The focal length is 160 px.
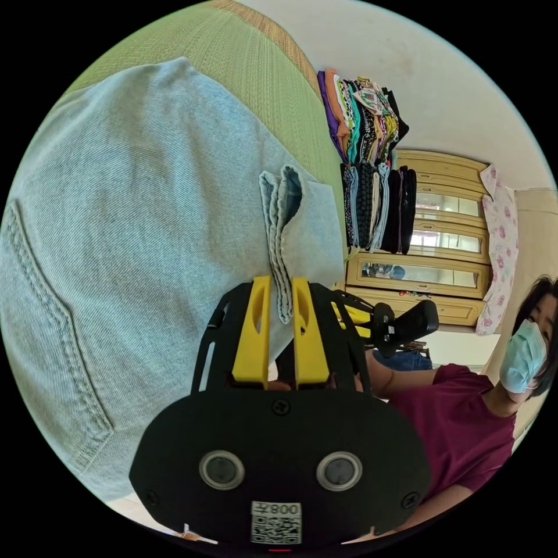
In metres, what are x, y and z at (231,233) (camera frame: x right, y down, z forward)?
(-0.058, -0.058, 0.177)

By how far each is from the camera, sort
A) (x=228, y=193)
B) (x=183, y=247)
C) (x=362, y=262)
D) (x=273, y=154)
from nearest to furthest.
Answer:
1. (x=183, y=247)
2. (x=228, y=193)
3. (x=273, y=154)
4. (x=362, y=262)

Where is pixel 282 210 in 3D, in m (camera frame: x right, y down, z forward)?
(0.002, -0.107, 0.225)

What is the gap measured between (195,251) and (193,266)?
0.014 m

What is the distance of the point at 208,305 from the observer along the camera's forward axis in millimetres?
150

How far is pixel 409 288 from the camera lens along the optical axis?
170.9 centimetres

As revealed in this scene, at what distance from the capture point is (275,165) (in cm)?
23.4

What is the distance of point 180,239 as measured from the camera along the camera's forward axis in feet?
0.395

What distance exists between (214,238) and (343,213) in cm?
86.5

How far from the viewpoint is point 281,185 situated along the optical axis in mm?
213

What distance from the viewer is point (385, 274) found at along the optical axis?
74.53 inches

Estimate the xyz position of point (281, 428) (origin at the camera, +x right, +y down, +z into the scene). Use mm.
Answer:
(0, 47, 41)

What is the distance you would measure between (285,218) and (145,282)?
199 mm

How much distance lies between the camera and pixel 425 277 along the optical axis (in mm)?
1575

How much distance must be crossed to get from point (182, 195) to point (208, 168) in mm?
52

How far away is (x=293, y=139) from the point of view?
12.35 inches

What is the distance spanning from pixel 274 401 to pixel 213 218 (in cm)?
16.1

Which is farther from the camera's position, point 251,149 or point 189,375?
point 251,149

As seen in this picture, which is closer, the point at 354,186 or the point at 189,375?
the point at 189,375

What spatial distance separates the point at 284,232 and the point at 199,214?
0.132 m

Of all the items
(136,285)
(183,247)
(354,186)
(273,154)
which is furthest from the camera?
(354,186)

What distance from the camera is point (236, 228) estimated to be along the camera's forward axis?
186 millimetres

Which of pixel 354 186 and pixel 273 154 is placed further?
pixel 354 186
